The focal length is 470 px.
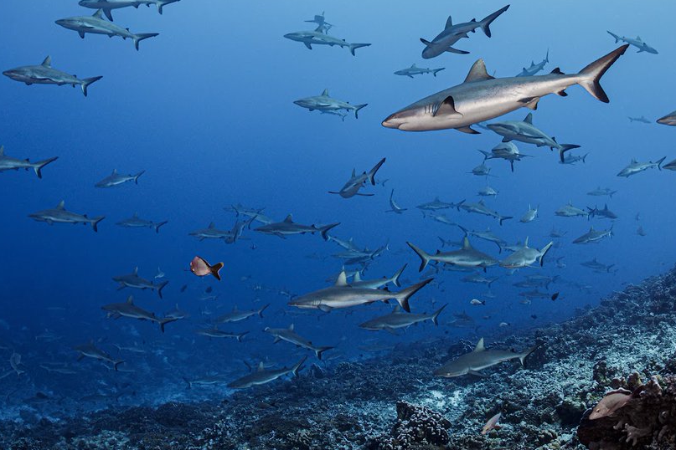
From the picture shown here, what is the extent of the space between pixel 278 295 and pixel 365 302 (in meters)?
70.2

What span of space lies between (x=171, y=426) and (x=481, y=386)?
28.4 ft

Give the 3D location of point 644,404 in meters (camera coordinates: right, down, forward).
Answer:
(3.09, 1.80, 4.58)

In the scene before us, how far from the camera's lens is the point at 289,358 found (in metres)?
30.1

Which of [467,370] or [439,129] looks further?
[467,370]

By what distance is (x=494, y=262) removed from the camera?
1138 centimetres

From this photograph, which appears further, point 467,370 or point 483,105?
point 467,370

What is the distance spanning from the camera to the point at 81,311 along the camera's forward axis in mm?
55675

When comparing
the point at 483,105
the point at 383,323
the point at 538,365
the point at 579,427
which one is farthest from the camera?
the point at 538,365

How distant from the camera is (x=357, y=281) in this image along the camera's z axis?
8700mm

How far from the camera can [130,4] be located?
15144mm

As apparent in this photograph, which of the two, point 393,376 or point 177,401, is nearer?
point 393,376

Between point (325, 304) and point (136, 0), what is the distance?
1213cm

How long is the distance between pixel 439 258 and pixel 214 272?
5.55 metres

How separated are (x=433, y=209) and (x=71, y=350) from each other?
90.0 ft

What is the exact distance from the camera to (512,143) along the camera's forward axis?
35.2 feet

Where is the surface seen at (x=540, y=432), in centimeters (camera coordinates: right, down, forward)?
(313, 319, 714)

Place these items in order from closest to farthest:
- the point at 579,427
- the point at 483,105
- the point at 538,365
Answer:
the point at 483,105 → the point at 579,427 → the point at 538,365

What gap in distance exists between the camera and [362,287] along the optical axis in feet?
25.3

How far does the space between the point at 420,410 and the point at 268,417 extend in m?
4.67

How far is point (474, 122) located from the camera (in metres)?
4.24

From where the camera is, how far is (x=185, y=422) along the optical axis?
14.1 metres

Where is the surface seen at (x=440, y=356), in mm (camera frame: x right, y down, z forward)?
(4045, 5126, 18310)
